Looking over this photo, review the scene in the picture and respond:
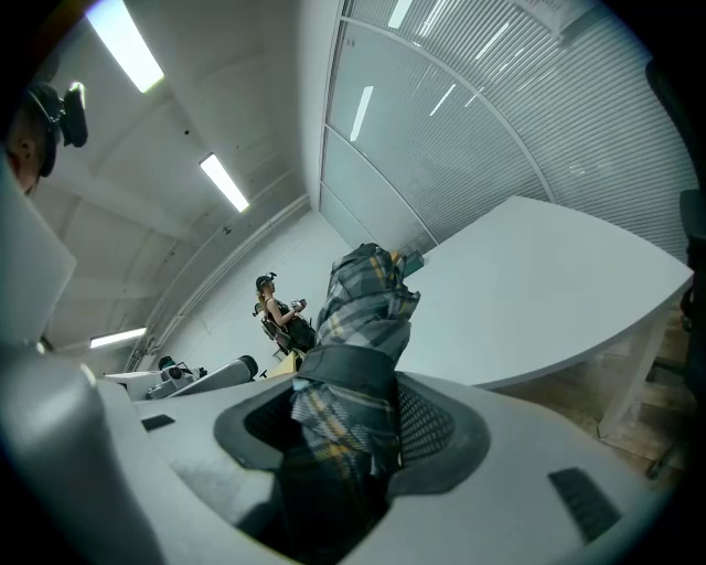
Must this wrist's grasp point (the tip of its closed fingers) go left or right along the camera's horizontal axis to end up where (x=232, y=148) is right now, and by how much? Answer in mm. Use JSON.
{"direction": "left", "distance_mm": 1782}

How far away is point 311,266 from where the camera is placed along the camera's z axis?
3.379 metres

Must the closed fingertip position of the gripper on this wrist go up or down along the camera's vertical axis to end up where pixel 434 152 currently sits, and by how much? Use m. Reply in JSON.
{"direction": "up", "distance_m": 0.952}

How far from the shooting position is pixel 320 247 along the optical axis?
3.440 meters

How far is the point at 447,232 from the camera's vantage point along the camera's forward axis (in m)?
1.327

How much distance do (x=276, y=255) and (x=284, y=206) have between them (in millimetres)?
1086

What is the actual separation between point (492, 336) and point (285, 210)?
347.4 cm

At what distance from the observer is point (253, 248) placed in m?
3.189

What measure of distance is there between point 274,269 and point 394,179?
2824mm

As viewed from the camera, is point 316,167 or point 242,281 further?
point 242,281

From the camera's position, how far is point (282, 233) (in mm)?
3334

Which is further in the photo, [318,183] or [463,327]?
[318,183]

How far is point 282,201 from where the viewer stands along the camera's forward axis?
3248mm

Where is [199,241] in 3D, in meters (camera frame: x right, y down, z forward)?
(-3.095, -0.882, 2.600)

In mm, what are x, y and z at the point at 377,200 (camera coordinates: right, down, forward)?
(282, -953, 1749)

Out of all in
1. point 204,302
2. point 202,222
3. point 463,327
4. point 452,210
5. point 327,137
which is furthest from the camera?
point 204,302

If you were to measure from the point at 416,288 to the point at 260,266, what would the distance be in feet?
10.883

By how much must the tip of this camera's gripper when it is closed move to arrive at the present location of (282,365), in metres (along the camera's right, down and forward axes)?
(-0.670, 0.732, 1.350)

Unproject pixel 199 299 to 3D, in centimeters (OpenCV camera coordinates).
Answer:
(-307.4, 29.5, 263.5)

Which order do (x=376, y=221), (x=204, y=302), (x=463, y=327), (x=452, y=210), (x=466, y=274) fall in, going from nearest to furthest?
1. (x=463, y=327)
2. (x=466, y=274)
3. (x=452, y=210)
4. (x=376, y=221)
5. (x=204, y=302)

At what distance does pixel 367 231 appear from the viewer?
2.453m

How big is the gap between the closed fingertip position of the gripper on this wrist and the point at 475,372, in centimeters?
28.0

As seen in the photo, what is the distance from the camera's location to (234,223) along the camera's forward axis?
110.65 inches

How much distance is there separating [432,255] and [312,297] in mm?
2773

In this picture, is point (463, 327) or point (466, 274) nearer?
point (463, 327)

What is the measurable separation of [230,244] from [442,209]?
3.755m

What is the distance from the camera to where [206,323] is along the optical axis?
9.319 feet
